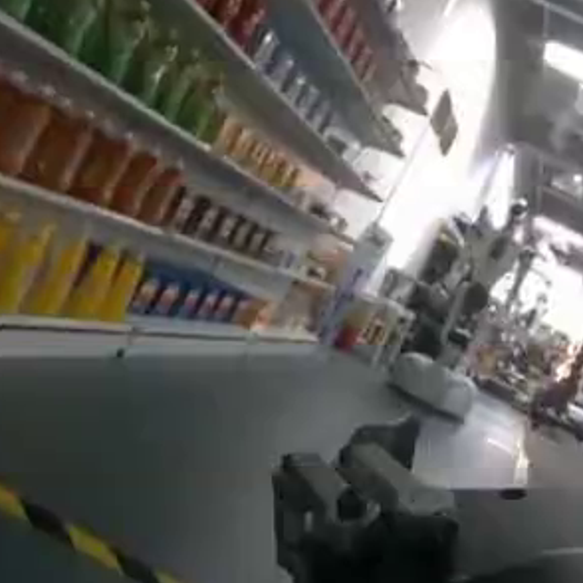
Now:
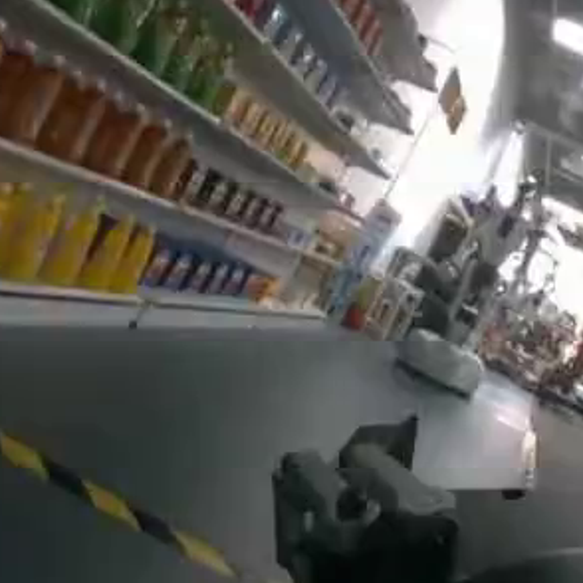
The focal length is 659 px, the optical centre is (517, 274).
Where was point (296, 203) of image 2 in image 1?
[287, 228]
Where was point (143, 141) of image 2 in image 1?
[132, 170]
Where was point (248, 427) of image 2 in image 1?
[236, 459]
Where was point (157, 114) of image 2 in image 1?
[147, 142]
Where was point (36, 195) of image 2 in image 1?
[22, 225]
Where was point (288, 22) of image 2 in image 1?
[280, 50]
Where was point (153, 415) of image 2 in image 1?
[138, 449]
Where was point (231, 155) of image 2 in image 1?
[221, 182]
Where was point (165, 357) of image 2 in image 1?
[152, 387]
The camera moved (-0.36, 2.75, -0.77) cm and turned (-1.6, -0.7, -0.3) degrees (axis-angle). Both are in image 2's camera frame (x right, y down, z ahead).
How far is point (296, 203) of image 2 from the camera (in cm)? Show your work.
Same point in image 1: (287, 228)
Lens distortion: small
With the camera's turn undone = (287, 228) rotated by (1.6, 0.7, 0.3) degrees = (296, 209)
Disparity in y = 209 − 203 = 6 px, too small to triangulate
Estimated depth ≈ 377.2 cm
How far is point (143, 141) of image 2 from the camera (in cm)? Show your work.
Same point in image 1: (132, 170)
Lens distortion: small
With the camera's turn undone = (132, 170) rotated by (1.6, 0.7, 0.3) degrees = (141, 150)
Disparity in y = 150 − 141 = 9 px, too small to triangulate
Estimated depth ≈ 208.7 cm
